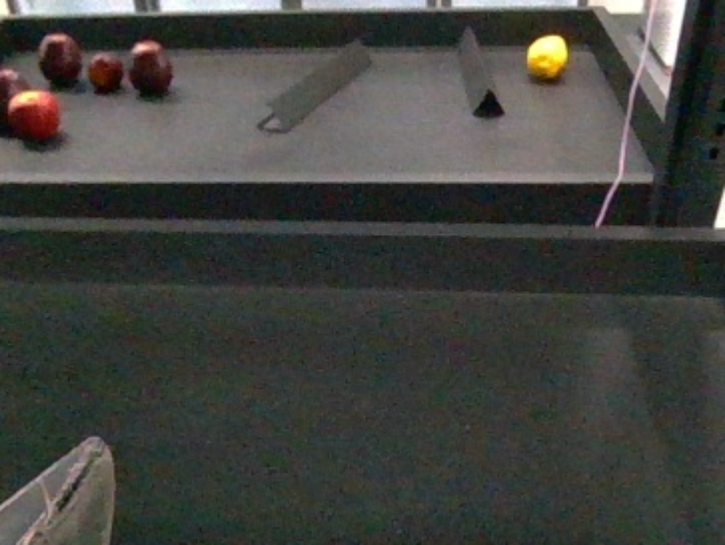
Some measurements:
How far back is the surface at (616, 406) relative to the surface at (464, 536), as seen by the camera?

11.6 cm farther.

Relative to the surface at (326, 498), how far back does the surface at (664, 244) sit?

Around 19.2 cm, I think.

Looking at this photo, what's the depth of the surface at (522, 440)?

Somewhere near 66.0 cm.

Estimate how far from the lens the surface at (472, 352) is.

76.0 cm, roughly.

Looking at this photo, what's the depth of the surface at (432, 350)?

The depth is 76.4 cm.

how far is the surface at (664, 244) from the surface at (522, 440) in real life

About 27.9 cm apart.

